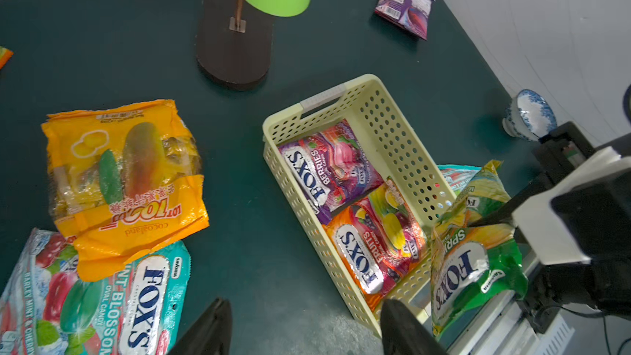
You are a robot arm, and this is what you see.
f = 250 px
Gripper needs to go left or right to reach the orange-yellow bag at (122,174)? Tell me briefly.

Left, that's it.

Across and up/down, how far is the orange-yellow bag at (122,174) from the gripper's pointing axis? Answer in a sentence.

Shift 8.0 inches to the left and 1.3 inches down.

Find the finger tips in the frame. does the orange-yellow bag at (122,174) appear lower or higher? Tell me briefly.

In the frame, the orange-yellow bag at (122,174) appears higher than the finger tips.

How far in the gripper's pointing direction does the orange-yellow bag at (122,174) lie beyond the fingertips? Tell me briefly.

Estimated 7.1 inches.

